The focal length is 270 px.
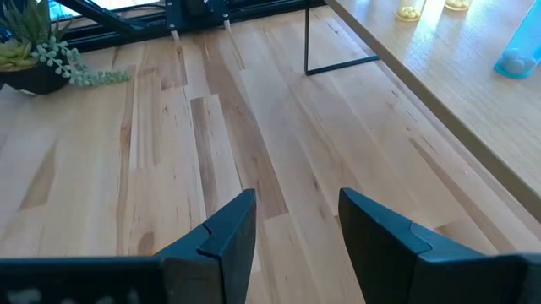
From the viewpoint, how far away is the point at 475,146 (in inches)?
6.51

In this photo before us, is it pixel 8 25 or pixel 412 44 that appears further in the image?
pixel 8 25

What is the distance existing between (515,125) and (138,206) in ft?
1.139

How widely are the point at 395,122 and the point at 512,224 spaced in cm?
16.8

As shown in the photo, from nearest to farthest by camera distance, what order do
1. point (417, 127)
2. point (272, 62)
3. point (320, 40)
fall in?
point (417, 127) < point (272, 62) < point (320, 40)

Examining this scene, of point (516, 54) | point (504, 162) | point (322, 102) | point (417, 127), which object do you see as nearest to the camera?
point (504, 162)

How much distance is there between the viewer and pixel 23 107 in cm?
43.3

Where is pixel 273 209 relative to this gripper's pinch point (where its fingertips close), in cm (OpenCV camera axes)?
(-1.4, 4.4, 19.2)

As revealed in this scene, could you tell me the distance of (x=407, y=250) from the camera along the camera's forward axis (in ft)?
0.200

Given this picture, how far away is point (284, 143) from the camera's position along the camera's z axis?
360mm

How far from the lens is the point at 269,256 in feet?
0.884

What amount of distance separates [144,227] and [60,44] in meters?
0.349

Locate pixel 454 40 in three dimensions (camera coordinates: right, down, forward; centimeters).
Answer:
(15.1, -9.4, 23.0)

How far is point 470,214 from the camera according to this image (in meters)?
0.286

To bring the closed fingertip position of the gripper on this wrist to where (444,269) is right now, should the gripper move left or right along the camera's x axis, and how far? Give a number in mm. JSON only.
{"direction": "right", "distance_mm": 20}

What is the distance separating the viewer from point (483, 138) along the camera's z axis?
0.162 metres

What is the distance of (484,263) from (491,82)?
206 mm

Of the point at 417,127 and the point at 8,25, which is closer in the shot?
the point at 417,127

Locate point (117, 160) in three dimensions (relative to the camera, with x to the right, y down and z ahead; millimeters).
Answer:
(-208, 11, 356)

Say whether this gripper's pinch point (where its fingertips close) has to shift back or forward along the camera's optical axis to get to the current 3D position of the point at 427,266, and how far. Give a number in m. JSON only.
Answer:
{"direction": "back", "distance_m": 0.055}

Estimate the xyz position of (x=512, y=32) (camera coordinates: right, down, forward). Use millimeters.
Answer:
(202, -102, 232)

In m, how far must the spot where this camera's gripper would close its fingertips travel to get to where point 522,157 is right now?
0.136

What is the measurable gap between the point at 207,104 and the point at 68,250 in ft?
0.814

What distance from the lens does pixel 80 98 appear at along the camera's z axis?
17.40 inches

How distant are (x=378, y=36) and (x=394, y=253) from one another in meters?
0.223

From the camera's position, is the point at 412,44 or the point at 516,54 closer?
the point at 516,54

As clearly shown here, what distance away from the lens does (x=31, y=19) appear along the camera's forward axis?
405 millimetres
